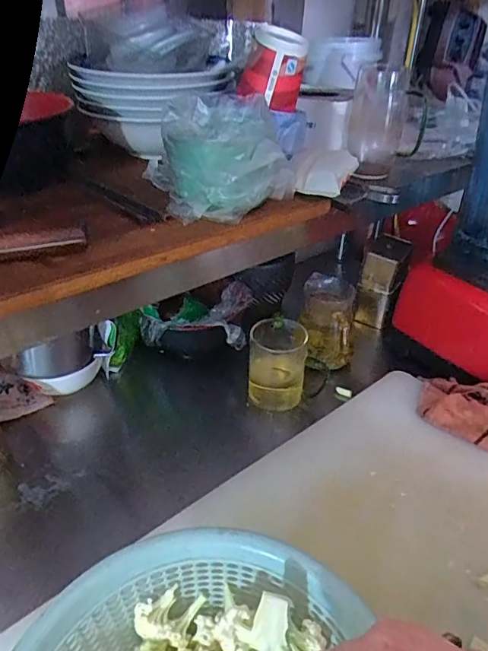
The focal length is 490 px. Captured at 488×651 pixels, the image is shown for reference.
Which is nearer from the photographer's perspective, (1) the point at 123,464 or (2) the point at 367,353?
(1) the point at 123,464

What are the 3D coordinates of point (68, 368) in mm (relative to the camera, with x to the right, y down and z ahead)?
(-246, 60, 681)

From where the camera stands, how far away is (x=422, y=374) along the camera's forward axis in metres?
0.761

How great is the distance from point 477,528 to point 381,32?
0.939 meters

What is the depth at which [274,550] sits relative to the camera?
15.92 inches

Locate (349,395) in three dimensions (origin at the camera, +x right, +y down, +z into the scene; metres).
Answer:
(0.156, 0.104, 0.724)

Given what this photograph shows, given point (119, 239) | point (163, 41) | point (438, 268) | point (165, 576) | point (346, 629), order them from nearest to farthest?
1. point (346, 629)
2. point (165, 576)
3. point (119, 239)
4. point (163, 41)
5. point (438, 268)

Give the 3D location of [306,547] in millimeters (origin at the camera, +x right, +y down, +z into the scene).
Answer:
(67, 236, 520)

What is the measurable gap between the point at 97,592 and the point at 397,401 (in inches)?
18.04

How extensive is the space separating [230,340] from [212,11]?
20.57 inches

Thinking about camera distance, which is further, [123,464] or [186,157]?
[123,464]

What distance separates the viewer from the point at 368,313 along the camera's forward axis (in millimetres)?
888

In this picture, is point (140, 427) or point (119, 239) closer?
point (119, 239)

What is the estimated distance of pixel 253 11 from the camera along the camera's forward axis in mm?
827

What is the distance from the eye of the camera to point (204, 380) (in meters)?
0.805

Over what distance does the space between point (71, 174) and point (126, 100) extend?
4.23 inches

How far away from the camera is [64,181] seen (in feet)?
1.801

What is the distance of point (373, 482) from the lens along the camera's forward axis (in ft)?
1.900

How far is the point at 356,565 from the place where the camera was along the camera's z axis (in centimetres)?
50.4

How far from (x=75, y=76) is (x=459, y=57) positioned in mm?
679

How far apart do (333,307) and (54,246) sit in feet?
1.393

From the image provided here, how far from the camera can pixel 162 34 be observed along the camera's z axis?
1.997 ft

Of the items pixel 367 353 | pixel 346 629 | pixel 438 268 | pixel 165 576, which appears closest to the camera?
pixel 346 629
